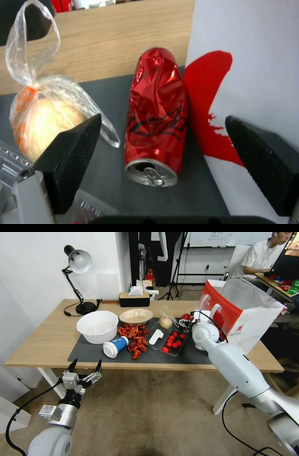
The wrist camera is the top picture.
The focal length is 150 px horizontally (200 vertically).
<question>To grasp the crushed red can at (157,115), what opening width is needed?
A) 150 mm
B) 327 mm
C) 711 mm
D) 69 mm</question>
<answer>D) 69 mm</answer>
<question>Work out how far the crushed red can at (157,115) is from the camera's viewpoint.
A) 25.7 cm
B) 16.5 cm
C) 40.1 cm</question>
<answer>B) 16.5 cm</answer>
